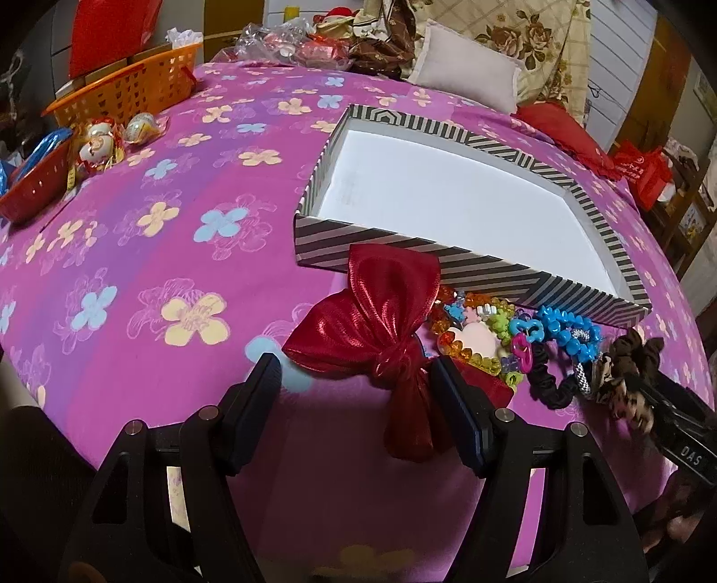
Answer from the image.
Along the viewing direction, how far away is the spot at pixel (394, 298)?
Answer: About 12.2 cm
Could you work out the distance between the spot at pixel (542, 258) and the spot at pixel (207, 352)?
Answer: About 26.5 cm
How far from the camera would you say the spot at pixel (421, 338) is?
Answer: About 14.5 cm
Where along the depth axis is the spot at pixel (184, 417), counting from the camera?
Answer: About 10.2 cm
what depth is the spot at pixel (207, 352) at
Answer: About 12.3 cm
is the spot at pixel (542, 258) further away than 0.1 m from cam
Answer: Yes
